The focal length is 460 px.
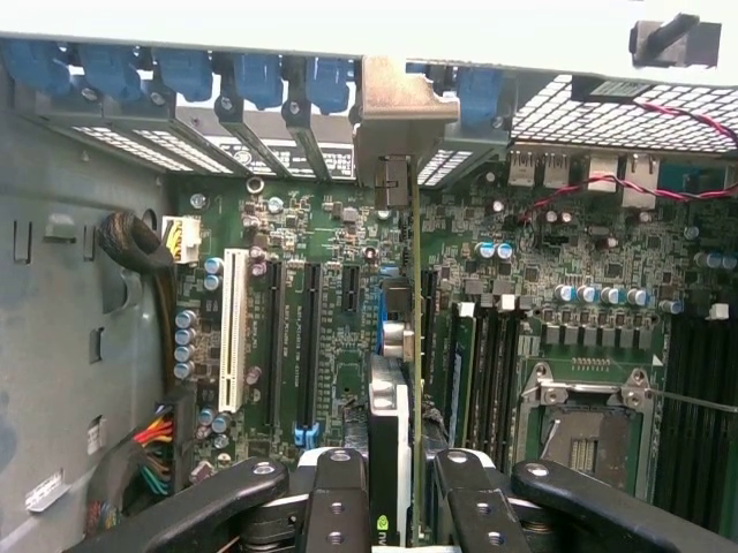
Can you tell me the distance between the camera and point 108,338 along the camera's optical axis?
0.198 m

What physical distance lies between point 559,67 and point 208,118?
10.3 centimetres

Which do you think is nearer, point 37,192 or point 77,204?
point 37,192

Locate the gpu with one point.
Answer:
(388, 421)

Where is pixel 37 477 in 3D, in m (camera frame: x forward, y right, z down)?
(0.158, -0.116, 0.069)

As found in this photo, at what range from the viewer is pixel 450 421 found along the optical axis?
0.249 m

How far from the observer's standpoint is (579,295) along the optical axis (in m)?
0.246

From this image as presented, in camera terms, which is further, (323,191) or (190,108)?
(323,191)

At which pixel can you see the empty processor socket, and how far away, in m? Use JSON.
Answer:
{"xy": [588, 427], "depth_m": 0.253}

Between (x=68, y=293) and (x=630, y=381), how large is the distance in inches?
10.93

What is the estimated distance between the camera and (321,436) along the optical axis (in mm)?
253

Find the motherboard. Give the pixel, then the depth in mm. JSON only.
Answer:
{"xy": [543, 289], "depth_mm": 249}

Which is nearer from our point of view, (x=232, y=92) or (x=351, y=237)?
(x=232, y=92)

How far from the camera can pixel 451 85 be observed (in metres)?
0.132

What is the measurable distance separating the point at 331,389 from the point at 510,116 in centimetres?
17.2

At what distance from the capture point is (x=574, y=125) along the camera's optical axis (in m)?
0.181

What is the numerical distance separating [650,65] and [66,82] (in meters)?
0.152

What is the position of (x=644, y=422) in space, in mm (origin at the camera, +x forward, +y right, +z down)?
(254, 156, 79)

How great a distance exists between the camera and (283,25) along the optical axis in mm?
94

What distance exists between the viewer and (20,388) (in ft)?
0.483
